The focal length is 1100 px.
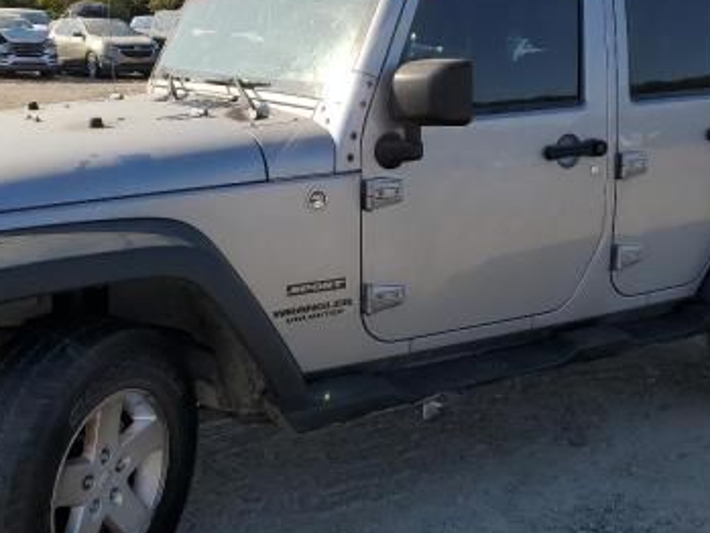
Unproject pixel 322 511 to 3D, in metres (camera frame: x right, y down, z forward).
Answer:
(-0.12, 0.88, 3.97)

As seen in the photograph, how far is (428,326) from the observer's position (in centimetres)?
388

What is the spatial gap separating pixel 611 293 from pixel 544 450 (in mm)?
700

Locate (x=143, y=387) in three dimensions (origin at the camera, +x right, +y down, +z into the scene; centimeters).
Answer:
(-60, 34, 313)

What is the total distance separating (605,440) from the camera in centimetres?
469

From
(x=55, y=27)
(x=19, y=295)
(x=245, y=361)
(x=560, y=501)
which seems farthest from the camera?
(x=55, y=27)

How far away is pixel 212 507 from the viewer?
3.97m

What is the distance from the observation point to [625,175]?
14.0 ft

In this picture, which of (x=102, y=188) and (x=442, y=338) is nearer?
(x=102, y=188)

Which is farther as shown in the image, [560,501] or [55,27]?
[55,27]

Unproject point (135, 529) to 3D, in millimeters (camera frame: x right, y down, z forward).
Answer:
(-647, 774, 3244)

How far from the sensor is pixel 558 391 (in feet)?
17.0

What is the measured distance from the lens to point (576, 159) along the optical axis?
412 centimetres

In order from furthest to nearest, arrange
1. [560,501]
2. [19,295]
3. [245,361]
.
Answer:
1. [560,501]
2. [245,361]
3. [19,295]

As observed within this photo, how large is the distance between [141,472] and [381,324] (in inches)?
38.0

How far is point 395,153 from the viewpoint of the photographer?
356 cm

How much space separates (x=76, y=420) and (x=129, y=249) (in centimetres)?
48

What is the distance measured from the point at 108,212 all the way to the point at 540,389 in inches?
107

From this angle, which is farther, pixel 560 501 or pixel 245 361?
pixel 560 501

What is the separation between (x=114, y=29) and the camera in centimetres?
2746

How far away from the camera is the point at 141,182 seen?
319 cm

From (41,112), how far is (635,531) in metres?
2.63

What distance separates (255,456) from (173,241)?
1561 millimetres
